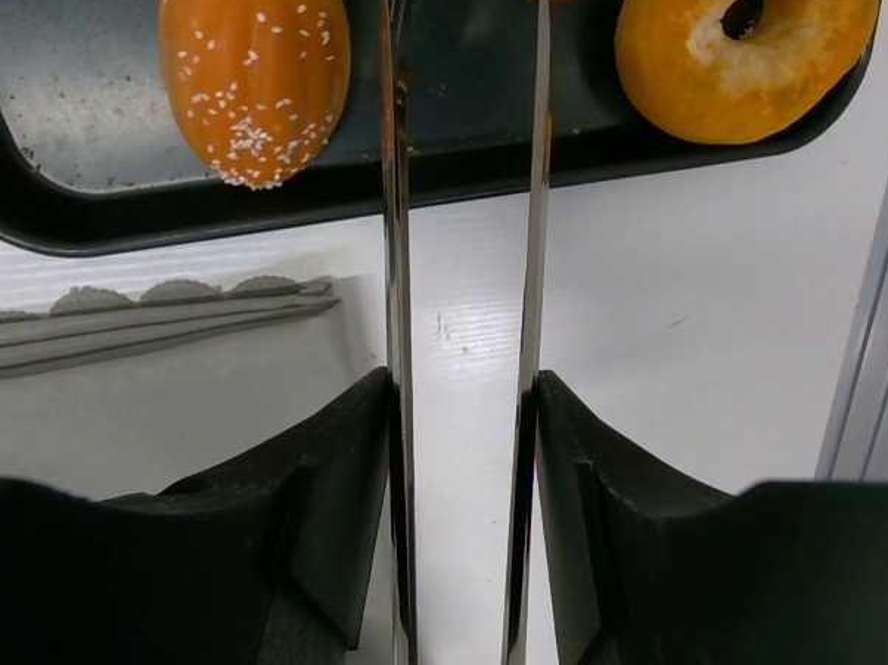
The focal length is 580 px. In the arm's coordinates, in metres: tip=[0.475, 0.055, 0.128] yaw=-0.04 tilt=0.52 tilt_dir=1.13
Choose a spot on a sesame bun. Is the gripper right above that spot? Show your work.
Sesame bun: pixel (252, 62)
Where the gripper would land: (417, 254)
Offset right in the image ≈ -0.048 m
Offset up in the image ≈ 0.076 m
Image right, in the arm's axes = (cos(yaw), sin(yaw)) = (cos(-0.04), sin(-0.04)) = (0.999, -0.040)
Image up, in the arm's axes = (-sin(yaw), cos(yaw)) = (0.040, 0.999)
Move = offset right · image right + offset up · image up = -0.048 · (0.999, -0.040) + 0.076 · (0.040, 0.999) = (-0.045, 0.078) m
Target = tip + move = (0.475, 0.055) + (-0.045, 0.078) = (0.430, 0.133) m
Distance to move = √((-0.045)² + 0.078²) = 0.090 m
Lined up (within 0.02 m)? 0.090 ≥ 0.02, so no
